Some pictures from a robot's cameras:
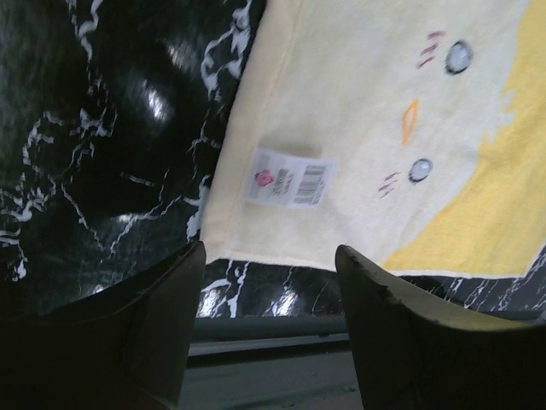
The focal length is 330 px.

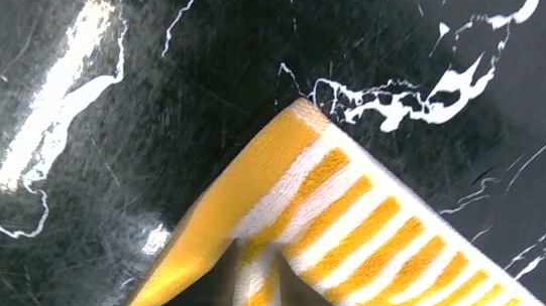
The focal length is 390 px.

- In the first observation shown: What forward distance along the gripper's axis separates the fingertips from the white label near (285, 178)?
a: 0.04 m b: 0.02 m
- a
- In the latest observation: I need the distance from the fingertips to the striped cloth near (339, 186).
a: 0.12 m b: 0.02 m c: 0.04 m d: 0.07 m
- c
